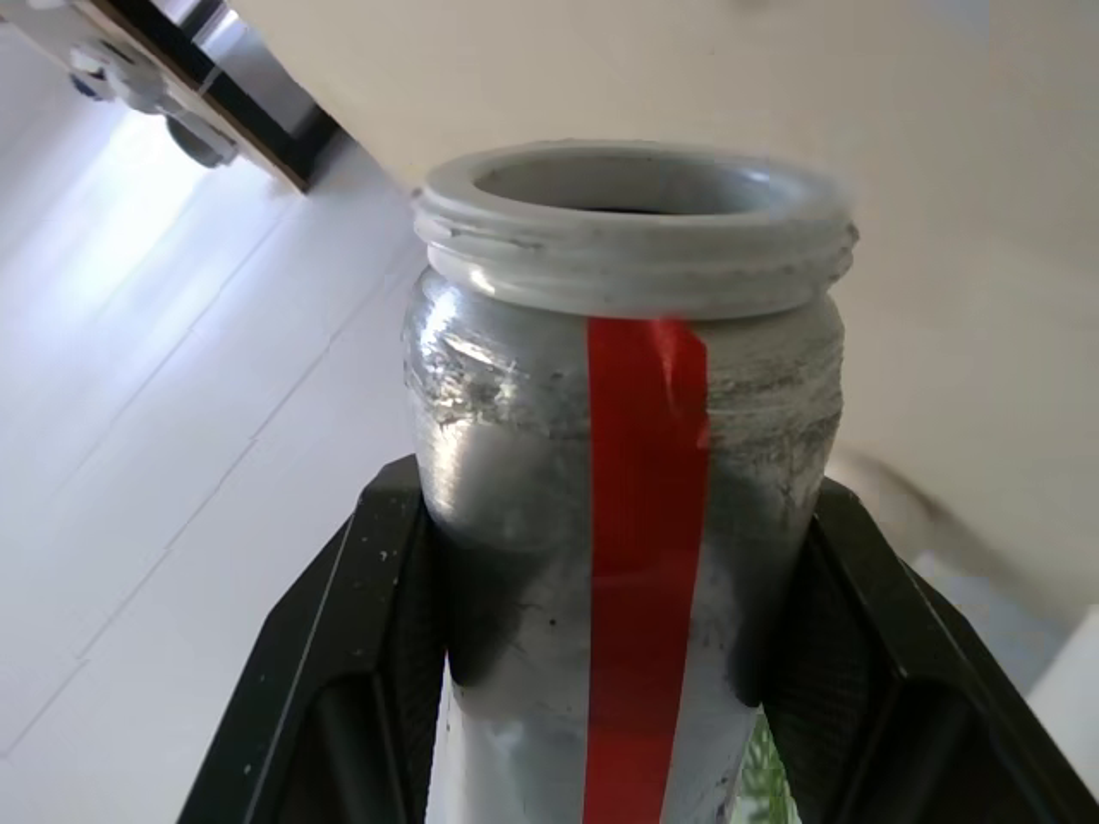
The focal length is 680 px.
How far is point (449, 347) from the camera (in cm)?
6.3
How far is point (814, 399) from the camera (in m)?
0.062
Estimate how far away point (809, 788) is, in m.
0.071
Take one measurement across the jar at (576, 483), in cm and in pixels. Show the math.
Physical size: about 4.0 cm
Edges: (423, 483), (818, 483)
Size in the image = 818 - 423 = 395 px
